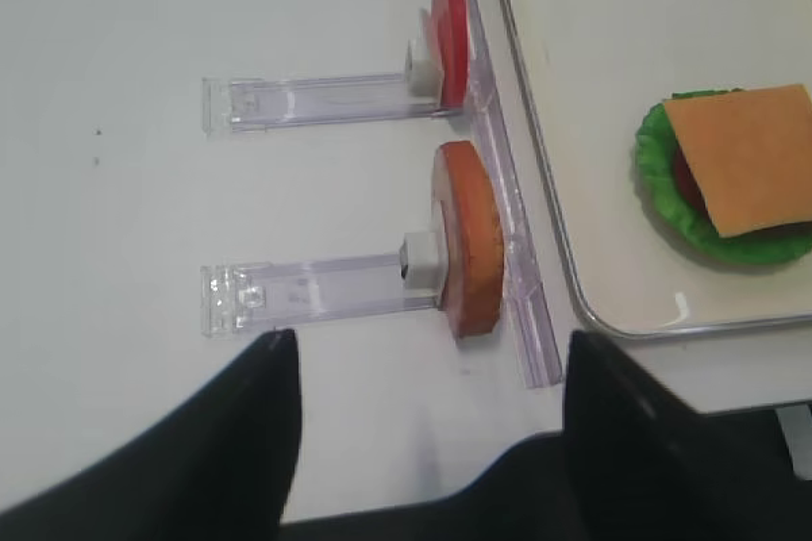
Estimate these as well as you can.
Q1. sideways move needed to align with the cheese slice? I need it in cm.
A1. 19 centimeters to the right

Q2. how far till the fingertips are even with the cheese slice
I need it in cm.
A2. 25 centimeters

